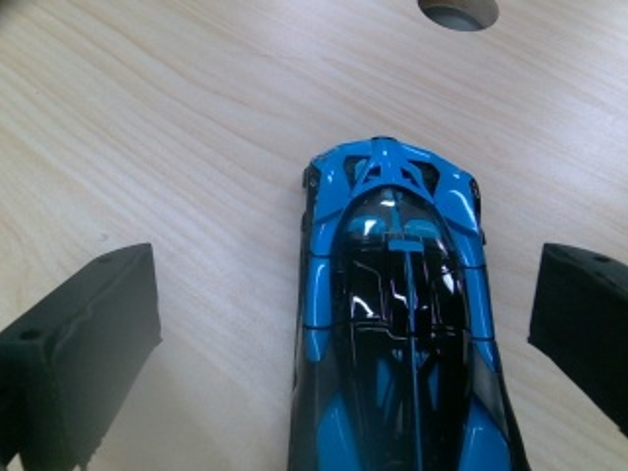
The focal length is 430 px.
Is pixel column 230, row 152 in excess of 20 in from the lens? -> no
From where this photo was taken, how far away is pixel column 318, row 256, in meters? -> 0.145 m
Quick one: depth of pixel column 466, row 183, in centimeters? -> 16.8 cm
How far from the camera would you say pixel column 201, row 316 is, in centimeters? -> 15.7 cm
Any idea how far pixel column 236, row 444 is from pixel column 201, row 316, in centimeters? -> 4.6 cm
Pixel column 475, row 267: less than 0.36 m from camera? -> yes
